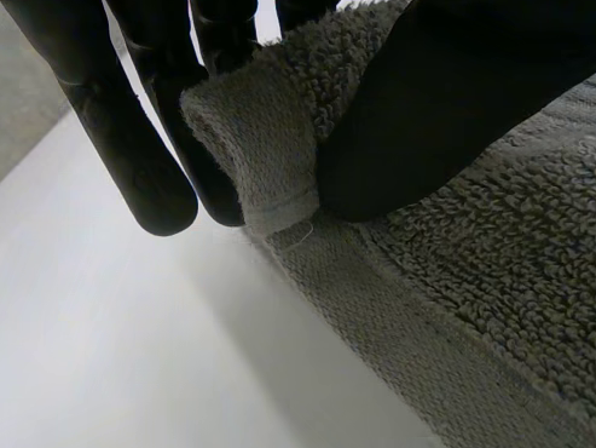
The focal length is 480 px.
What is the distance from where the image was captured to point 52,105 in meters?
0.554

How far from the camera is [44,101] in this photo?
0.547 m

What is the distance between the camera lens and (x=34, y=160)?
0.534 m

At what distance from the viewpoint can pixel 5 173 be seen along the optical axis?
0.553 meters
